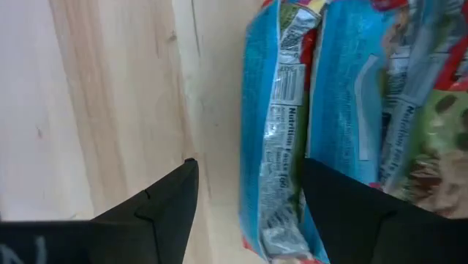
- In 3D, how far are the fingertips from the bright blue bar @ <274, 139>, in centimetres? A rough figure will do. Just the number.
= 2
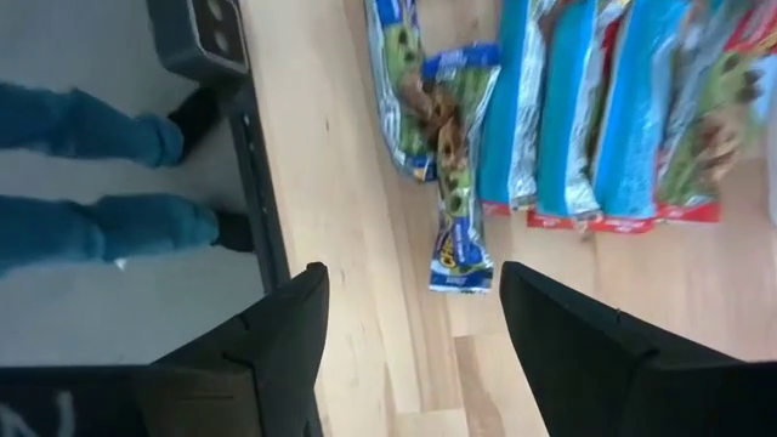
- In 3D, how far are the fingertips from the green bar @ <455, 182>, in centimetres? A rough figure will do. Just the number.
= 10
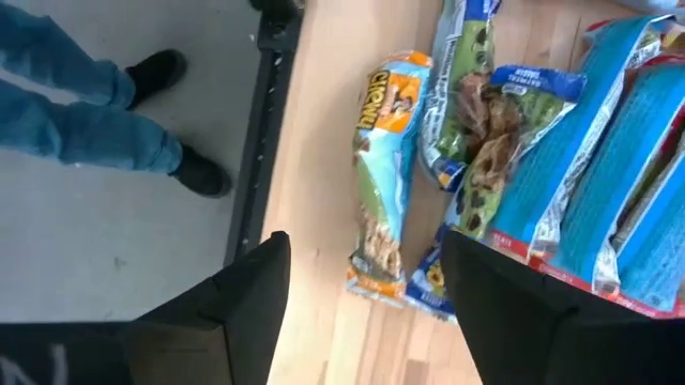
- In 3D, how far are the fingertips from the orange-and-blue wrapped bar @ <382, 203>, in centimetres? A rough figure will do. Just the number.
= 7
